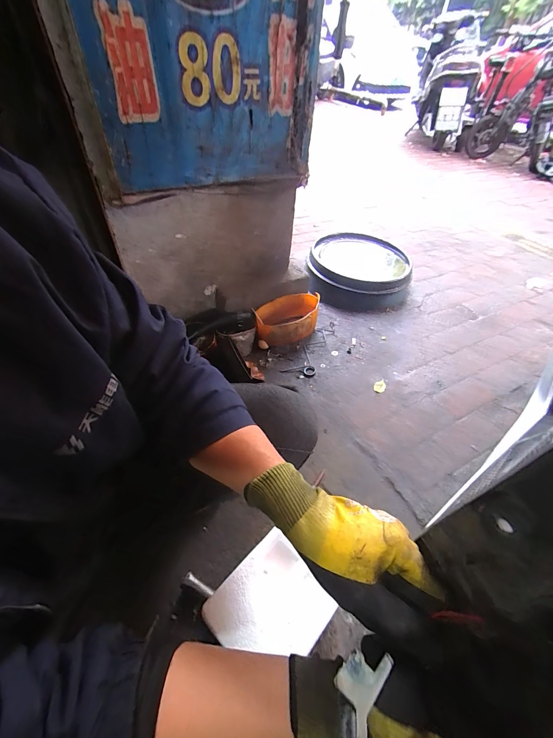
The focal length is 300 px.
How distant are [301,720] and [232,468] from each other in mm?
192

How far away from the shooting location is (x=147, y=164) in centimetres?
62.1

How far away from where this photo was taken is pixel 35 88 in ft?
1.683

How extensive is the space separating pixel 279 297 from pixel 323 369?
10.87 inches

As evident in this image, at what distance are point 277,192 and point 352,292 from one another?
0.468 meters

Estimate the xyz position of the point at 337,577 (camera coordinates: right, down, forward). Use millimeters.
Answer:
(48, 163, 239)

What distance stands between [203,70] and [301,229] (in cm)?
108.4

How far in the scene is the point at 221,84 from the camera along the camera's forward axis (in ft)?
2.007

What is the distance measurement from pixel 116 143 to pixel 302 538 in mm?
737

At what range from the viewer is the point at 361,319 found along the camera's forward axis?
3.708 feet

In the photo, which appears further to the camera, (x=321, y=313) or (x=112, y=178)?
(x=321, y=313)

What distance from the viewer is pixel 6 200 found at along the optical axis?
17.6cm

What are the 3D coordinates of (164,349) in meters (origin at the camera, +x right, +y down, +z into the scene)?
(-0.115, -0.020, 0.314)

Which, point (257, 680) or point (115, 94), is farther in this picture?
point (115, 94)

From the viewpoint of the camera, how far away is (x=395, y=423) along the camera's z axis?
2.766ft

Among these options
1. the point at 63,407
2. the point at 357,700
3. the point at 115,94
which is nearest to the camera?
the point at 357,700

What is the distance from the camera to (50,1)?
0.464 meters

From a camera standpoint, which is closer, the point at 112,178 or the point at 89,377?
the point at 89,377

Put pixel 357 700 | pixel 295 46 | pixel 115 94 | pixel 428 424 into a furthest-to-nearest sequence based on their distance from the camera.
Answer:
1. pixel 428 424
2. pixel 295 46
3. pixel 115 94
4. pixel 357 700

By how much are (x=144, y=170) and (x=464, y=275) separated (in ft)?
4.487

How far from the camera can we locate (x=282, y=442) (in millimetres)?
386

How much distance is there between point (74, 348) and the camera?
0.202 metres

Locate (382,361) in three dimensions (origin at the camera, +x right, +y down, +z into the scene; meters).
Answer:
(0.346, -0.026, 0.997)
